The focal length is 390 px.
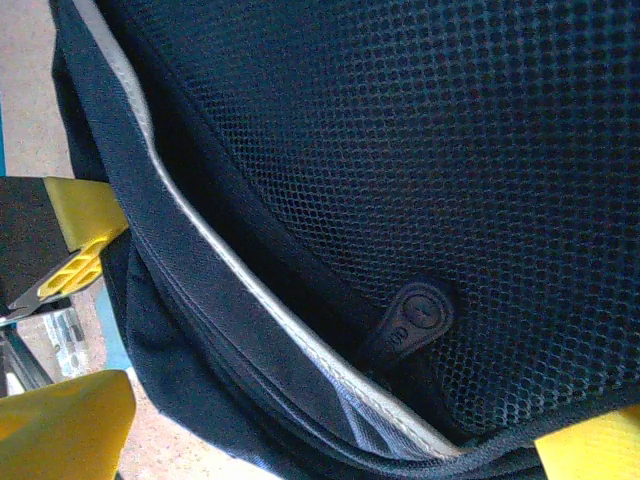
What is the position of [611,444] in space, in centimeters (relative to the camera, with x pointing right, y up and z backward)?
(5.0, -3.4, -6.6)

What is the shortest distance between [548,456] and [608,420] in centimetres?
2.1

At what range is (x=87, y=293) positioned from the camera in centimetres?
37.8

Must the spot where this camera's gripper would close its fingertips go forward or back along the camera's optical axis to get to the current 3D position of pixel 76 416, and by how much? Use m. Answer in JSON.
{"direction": "back", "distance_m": 0.019}

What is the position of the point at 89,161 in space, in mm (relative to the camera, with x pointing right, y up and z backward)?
(-109, 39, -183)

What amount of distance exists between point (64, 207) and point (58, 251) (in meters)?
0.019

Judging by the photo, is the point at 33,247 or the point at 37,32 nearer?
the point at 33,247

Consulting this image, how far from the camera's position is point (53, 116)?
379 mm

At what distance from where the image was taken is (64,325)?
0.400 metres

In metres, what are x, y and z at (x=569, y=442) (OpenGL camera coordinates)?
(0.049, -0.039, -0.077)

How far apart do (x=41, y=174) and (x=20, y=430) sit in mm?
455

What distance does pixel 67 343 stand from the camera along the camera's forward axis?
1.308ft

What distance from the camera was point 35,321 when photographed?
0.512m

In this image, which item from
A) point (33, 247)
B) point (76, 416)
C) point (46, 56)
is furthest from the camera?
point (46, 56)

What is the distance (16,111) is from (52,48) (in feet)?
0.465

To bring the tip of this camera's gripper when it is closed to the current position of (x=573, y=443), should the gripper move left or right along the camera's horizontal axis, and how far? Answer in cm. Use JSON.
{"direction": "right", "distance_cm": 4.8}

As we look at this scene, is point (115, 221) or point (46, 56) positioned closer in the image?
point (115, 221)

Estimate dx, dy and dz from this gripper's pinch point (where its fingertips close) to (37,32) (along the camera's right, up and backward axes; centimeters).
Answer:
(-27.8, 24.1, -28.5)

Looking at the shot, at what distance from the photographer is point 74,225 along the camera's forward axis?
0.170 m

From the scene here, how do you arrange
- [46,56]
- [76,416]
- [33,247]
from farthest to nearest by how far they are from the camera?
[46,56] → [33,247] → [76,416]

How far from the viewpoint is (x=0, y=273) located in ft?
0.533

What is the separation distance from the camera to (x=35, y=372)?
1.791 ft

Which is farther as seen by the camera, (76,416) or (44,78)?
(44,78)

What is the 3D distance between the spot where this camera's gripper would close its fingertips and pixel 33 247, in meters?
0.147

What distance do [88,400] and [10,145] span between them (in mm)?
556

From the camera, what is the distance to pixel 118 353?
309mm

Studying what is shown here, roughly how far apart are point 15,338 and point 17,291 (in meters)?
0.570
